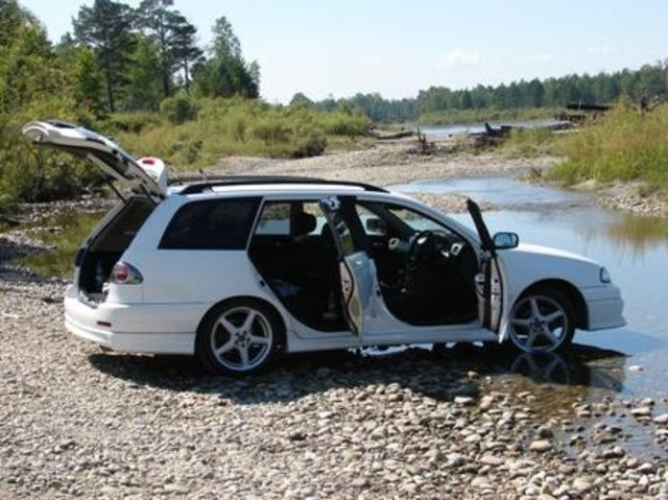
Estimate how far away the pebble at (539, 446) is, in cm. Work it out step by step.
Endpoints: (529, 446), (552, 446)
Actual size ≈ 16.0 cm
Apparent size = 552 - 529 = 23 px
Focal length ≈ 980 px
Depth = focal length · actual size / apparent size = 980 · 16.0 / 23 = 681.7 cm
